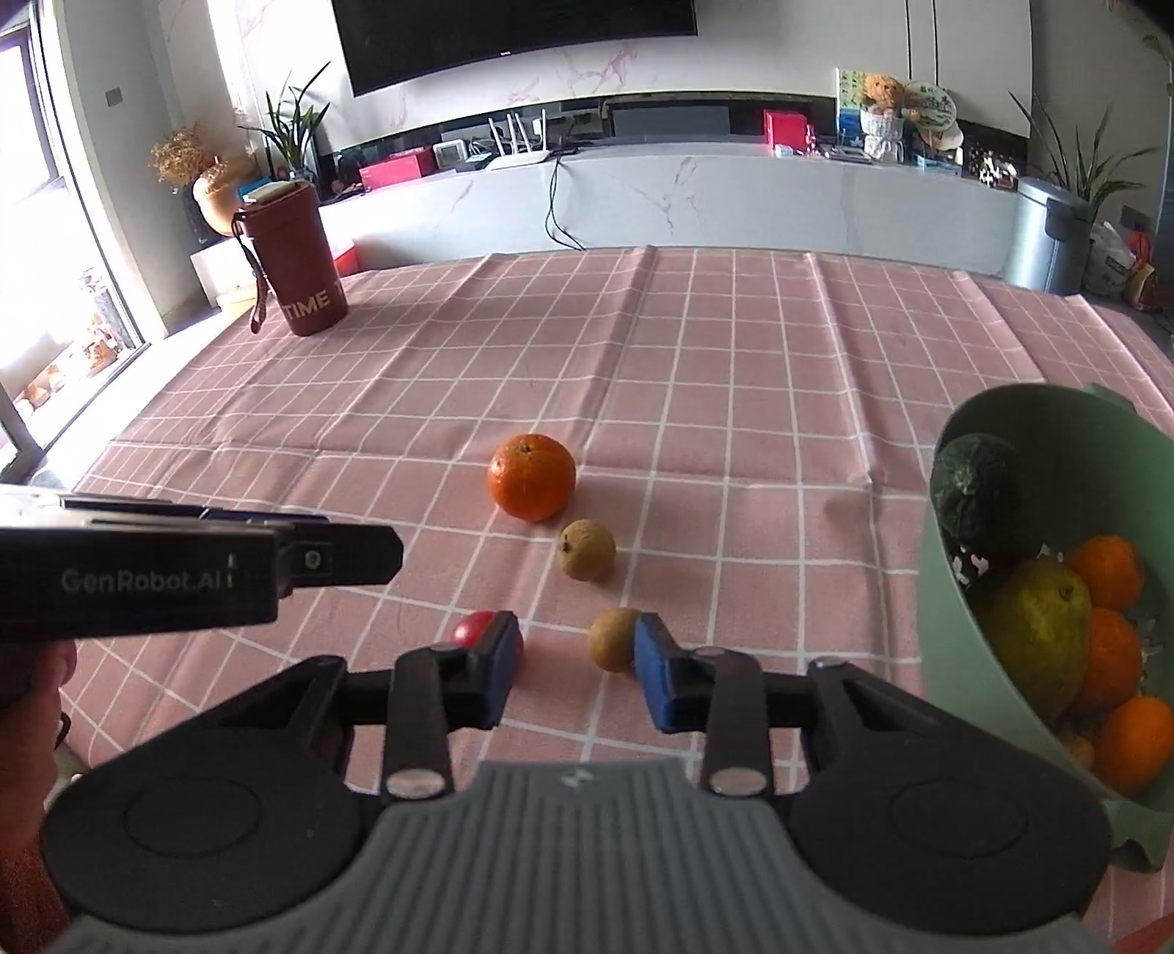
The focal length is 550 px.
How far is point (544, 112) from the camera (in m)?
1.544
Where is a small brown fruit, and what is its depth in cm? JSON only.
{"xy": [585, 541], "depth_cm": 23.4}
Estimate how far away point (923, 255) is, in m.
1.356
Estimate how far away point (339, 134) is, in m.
1.695
